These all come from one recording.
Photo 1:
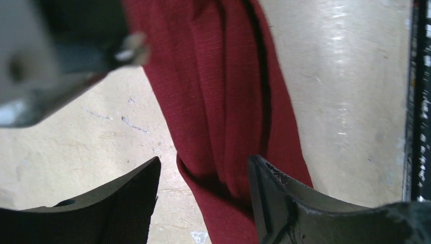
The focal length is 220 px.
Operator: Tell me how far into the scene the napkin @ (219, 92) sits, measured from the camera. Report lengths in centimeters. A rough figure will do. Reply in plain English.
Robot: The napkin @ (219, 92) sits about 18 centimetres away.
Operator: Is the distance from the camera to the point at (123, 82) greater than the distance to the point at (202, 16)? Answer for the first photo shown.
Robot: yep
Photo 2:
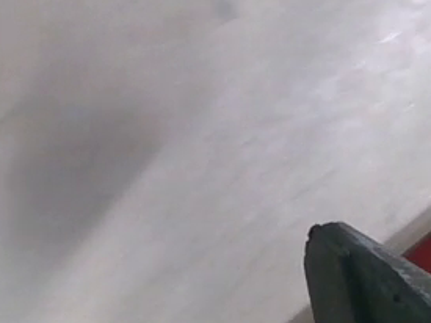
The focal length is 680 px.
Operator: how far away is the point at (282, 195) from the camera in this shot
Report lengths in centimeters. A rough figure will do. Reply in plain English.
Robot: Around 21 centimetres.
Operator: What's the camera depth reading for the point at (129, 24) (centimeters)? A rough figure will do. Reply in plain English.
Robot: About 18 centimetres.
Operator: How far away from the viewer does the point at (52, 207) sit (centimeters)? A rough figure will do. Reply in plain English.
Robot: Around 19 centimetres.
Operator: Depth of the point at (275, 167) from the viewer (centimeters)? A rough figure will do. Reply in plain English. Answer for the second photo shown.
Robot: Somewhere near 21 centimetres.
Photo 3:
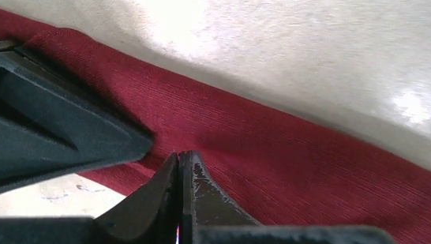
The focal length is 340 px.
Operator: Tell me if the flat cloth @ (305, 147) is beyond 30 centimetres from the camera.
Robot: nope
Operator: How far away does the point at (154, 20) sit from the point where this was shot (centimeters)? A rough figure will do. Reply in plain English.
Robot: Roughly 16 centimetres.
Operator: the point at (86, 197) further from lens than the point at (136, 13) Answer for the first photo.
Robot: nope
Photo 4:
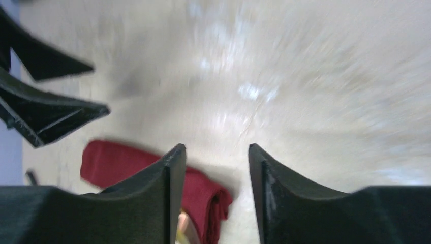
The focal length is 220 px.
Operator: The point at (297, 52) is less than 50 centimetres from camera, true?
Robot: yep
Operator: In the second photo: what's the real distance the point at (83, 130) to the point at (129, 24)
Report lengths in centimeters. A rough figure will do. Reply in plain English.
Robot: Close to 3 centimetres.
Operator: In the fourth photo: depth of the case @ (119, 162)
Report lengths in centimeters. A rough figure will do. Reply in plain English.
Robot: The camera is 33 centimetres from the case @ (119, 162).
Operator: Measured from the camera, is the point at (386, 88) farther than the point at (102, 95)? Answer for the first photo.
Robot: nope
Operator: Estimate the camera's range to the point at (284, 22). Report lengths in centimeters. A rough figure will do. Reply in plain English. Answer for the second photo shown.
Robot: Roughly 20 centimetres from the viewpoint.
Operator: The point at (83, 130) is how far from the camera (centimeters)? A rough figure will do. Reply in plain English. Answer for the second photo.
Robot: Around 19 centimetres.
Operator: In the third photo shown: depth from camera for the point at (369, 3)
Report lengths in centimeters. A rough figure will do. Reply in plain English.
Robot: About 13 centimetres.
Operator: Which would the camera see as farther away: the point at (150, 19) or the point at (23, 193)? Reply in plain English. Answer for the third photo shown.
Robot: It would be the point at (23, 193).
